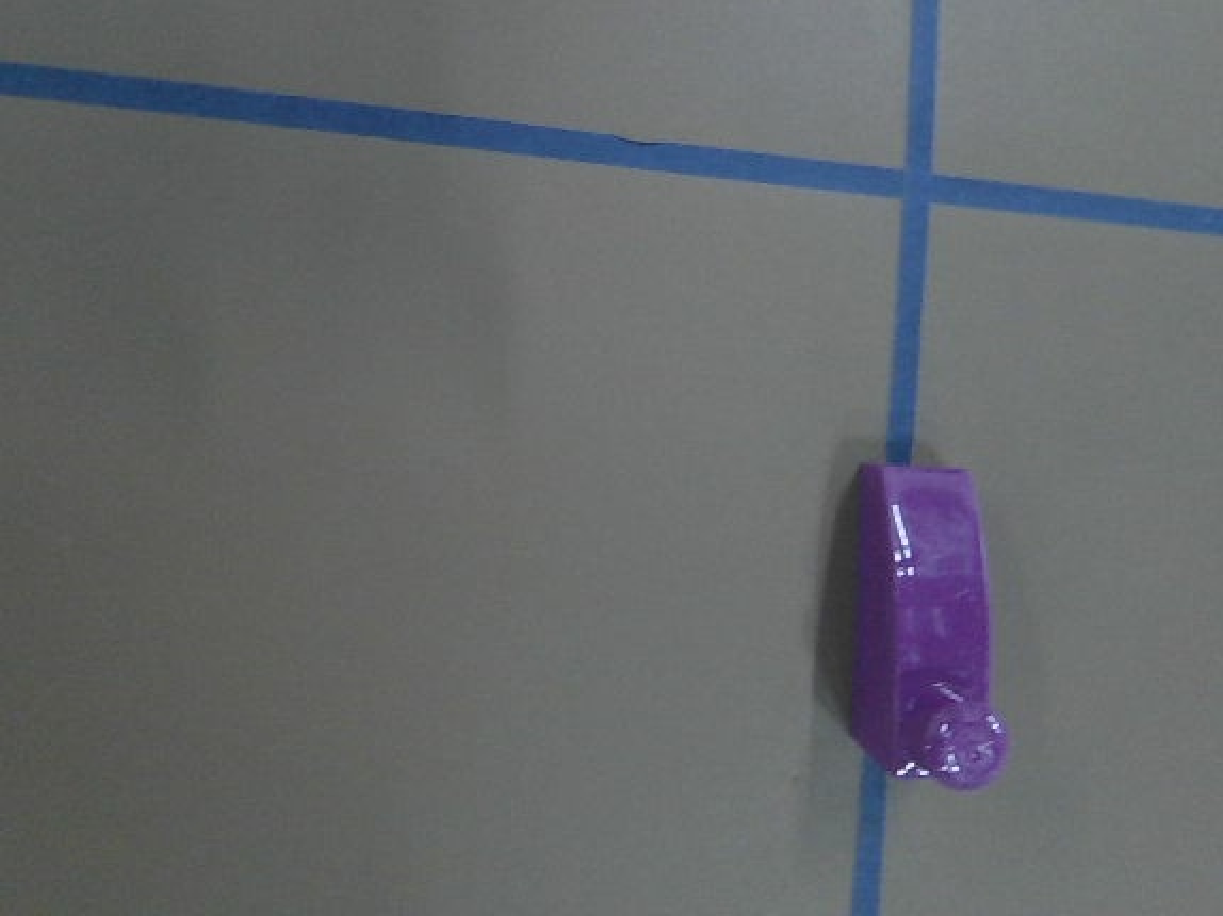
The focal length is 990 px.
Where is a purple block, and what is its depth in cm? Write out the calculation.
Position in the image: (925, 723)
Opposite edges: (930, 469), (930, 776)
Apparent size = 776 - 469 = 307 px
Actual size ≈ 9.3 cm
Distance from the camera = focal length * actual size / apparent size = 990 * 9.3 / 307 = 30.0 cm
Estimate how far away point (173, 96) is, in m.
0.30
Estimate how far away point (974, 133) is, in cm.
34.3
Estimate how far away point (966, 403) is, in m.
0.34
